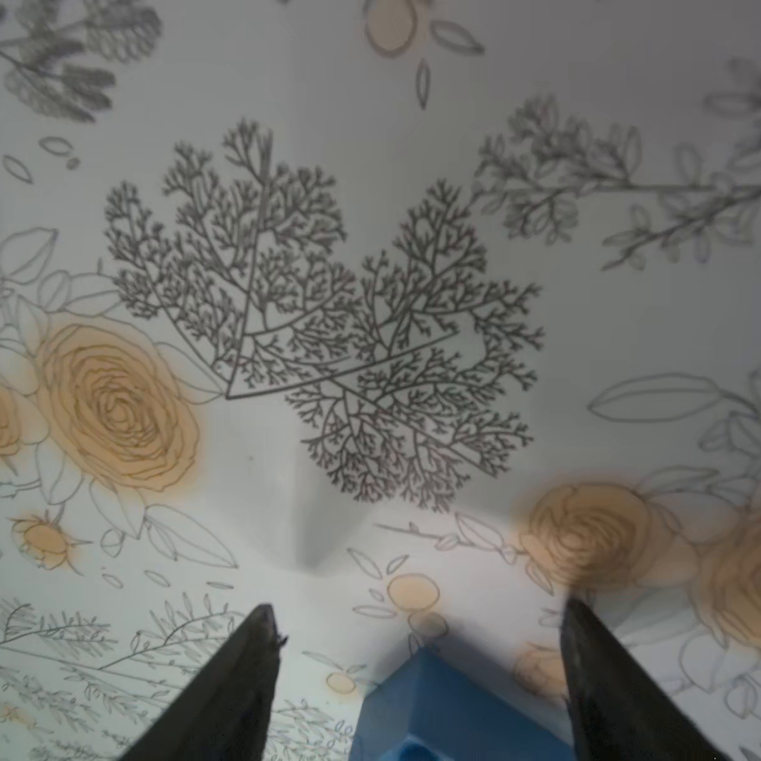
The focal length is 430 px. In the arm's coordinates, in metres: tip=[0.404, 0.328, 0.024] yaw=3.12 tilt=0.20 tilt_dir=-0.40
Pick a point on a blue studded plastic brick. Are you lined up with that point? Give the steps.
Blue studded plastic brick: at (430, 717)
Spot straight below the gripper: (421, 601)
Offset right in the picture ≈ 0.004 m
Offset up in the picture ≈ -0.018 m
Picture right, in the arm's axes = (cos(yaw), sin(yaw)) = (cos(3.12), sin(3.12)) = (-1.000, 0.022)
Picture up, in the arm's axes = (-sin(yaw), cos(yaw)) = (-0.022, -1.000)
Move = offset right × picture right + offset up × picture up = 0.004 × (-1.000, 0.022) + (-0.018) × (-0.022, -1.000) = (-0.004, 0.018) m
Goal = tip + move = (0.404, 0.328) + (-0.004, 0.018) = (0.400, 0.346) m
Distance to move = √((-0.004)² + 0.018²) = 0.018 m
Lined up (within 0.02 m)? 0.018 < 0.02, so yes
